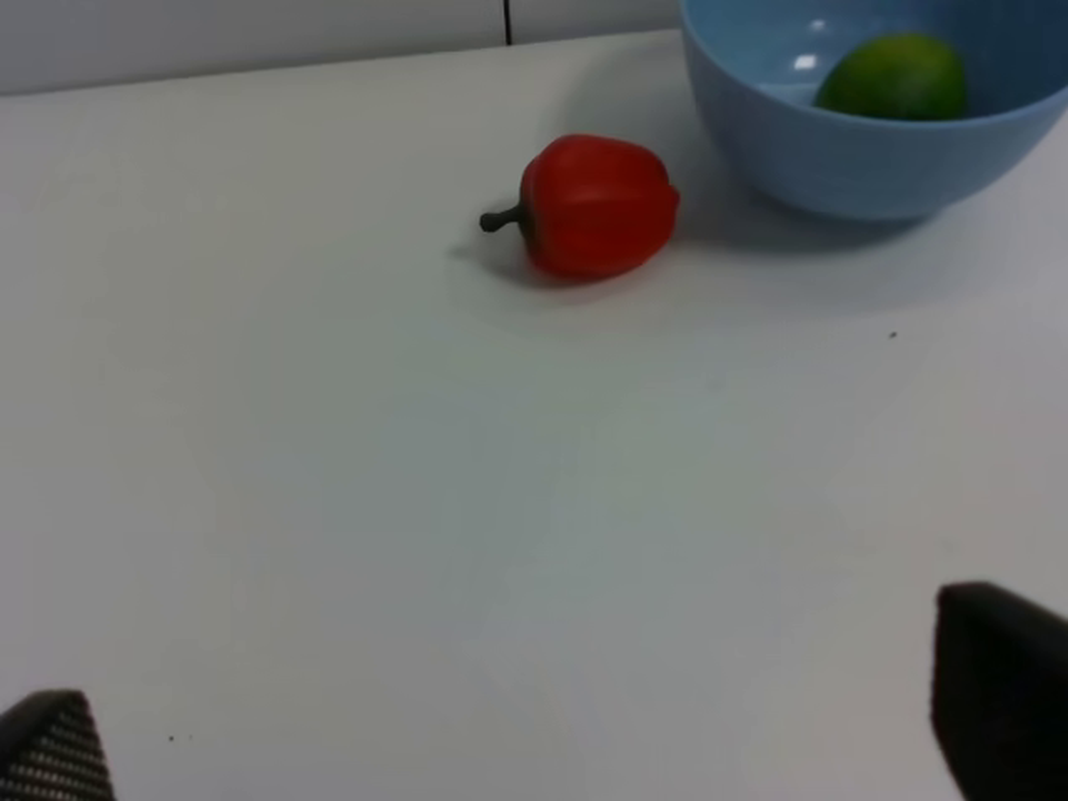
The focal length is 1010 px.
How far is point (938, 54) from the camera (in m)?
0.482
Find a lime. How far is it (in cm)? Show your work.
Location: (893, 75)
Edges: (830, 72), (963, 79)
Size in the image = √((963 − 830)² + (79 − 72)²) = 133 px
Physical size ≈ 6.1 cm
Distance = focal length × physical size ÷ size in the image = 1010 × 6.1 ÷ 133 = 46.3 cm
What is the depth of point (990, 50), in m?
0.514
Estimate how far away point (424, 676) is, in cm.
37.4
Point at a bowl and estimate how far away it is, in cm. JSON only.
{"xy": [835, 157], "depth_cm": 44.8}
